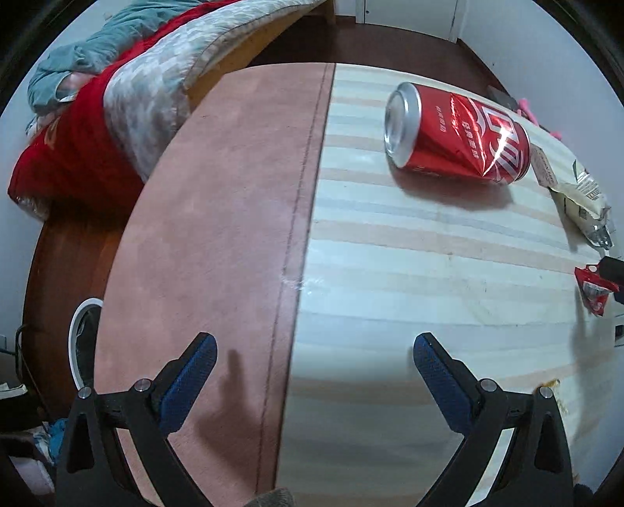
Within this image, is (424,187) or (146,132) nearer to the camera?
(424,187)

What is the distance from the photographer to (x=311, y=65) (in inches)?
8.55

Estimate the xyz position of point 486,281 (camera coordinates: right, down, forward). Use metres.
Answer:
(0.114, 0.011, 0.130)

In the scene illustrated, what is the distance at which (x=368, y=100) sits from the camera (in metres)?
0.188

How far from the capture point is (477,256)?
0.135 m

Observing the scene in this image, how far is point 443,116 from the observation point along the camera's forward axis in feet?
0.361

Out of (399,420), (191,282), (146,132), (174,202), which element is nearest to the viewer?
(399,420)

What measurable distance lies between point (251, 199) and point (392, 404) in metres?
0.158

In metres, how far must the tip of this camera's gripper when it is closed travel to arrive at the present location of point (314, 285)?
0.024

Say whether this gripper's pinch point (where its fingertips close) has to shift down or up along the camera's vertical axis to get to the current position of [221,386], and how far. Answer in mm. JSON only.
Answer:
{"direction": "down", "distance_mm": 37}

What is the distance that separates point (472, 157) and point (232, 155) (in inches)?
7.02

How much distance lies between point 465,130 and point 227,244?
6.80 inches

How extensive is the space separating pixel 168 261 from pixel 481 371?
0.223 meters

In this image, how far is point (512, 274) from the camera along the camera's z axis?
0.423ft

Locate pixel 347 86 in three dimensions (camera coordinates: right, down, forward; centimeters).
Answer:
(3.4, -18.6, 19.7)

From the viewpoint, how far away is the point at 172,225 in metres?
0.158

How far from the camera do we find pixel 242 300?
0.449 feet

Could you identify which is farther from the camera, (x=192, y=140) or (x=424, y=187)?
(x=192, y=140)

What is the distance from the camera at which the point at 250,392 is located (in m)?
0.120

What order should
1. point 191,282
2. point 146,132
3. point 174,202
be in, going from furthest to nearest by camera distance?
1. point 146,132
2. point 174,202
3. point 191,282

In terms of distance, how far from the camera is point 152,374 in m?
0.124

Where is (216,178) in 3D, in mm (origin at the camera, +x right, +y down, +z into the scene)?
(-77, -68, 168)

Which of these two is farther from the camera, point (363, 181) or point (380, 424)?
point (363, 181)

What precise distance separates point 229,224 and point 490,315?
0.184 metres

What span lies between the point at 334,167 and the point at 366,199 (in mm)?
34

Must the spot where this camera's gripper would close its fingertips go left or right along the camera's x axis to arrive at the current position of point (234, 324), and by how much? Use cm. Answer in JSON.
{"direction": "left", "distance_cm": 4.7}

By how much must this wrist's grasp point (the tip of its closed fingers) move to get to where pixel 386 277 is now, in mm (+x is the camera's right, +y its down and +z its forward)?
(42, -27, 5)
